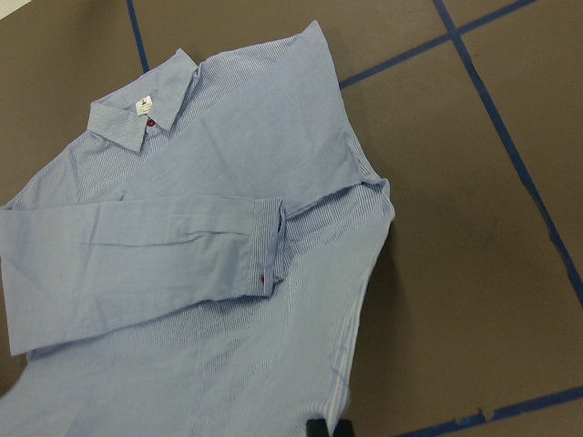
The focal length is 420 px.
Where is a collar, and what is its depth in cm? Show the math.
Location: (114, 120)
Endpoints: (101, 135), (192, 79)
Span in the image = sqrt((192 - 101)^2 + (135 - 79)^2) = 107 px
Actual span: about 15.9 cm
Distance from the camera = focal length * actual span / span in the image = 420 * 15.9 / 107 = 62.4 cm
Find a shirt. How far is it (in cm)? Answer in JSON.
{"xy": [189, 254], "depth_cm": 51.8}
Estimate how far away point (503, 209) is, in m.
0.44
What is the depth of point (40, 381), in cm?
55.1
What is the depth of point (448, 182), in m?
0.47
